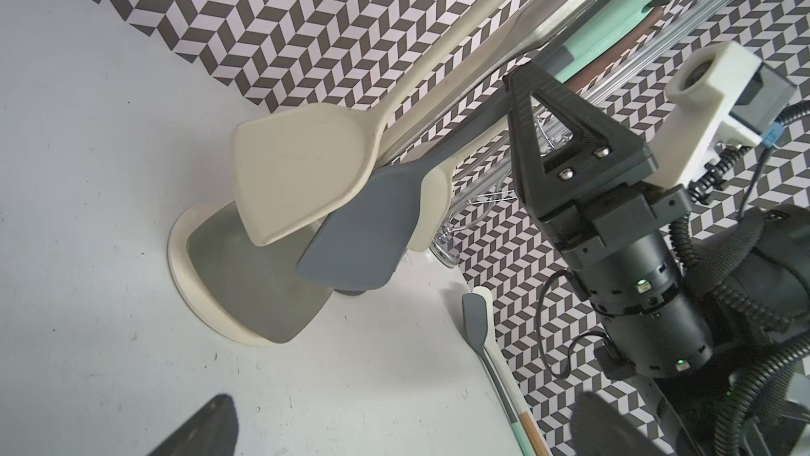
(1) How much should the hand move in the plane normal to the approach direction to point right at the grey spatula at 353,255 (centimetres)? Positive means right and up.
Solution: (-2.6, -6.0)
